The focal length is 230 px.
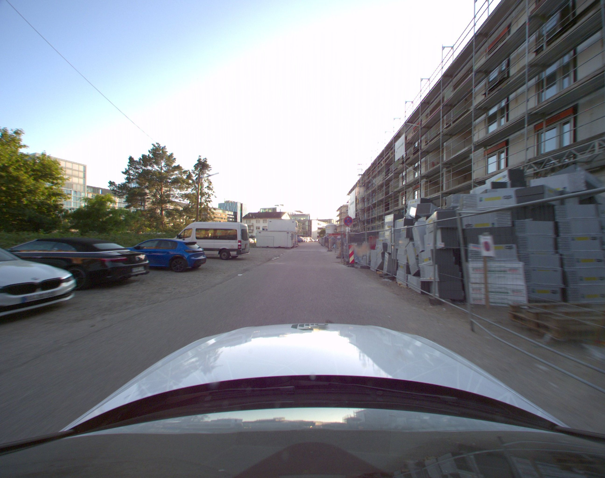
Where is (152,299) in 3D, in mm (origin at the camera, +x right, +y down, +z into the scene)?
(-4015, 1597, 5894)

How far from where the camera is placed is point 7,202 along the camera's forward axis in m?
16.7

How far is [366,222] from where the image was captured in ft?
134

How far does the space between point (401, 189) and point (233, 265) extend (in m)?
18.6

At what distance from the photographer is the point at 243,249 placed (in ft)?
52.4

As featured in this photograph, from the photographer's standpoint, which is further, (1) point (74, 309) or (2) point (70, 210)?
(2) point (70, 210)

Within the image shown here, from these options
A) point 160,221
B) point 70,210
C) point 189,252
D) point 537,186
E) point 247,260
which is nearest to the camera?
point 537,186

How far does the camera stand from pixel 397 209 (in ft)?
77.9

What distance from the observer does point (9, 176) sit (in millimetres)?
15807

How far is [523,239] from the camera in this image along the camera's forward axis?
5.65 m

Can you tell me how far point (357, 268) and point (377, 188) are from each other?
23191 mm

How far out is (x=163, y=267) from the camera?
32.6ft

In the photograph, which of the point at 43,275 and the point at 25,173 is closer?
the point at 43,275

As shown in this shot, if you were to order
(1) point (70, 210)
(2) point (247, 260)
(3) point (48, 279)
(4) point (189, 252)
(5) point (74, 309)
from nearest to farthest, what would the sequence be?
(3) point (48, 279) < (5) point (74, 309) < (4) point (189, 252) < (2) point (247, 260) < (1) point (70, 210)

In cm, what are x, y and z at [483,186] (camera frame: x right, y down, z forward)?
(619, -178, 795)

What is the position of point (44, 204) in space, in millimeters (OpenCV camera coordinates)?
(-22007, -2771, 19034)

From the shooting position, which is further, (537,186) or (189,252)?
(189,252)

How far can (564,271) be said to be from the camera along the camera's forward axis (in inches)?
217

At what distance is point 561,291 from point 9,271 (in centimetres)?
1212

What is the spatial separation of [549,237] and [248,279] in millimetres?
9138

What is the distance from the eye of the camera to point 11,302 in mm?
4068

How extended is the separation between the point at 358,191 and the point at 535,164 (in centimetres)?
3479

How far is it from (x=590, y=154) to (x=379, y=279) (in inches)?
298
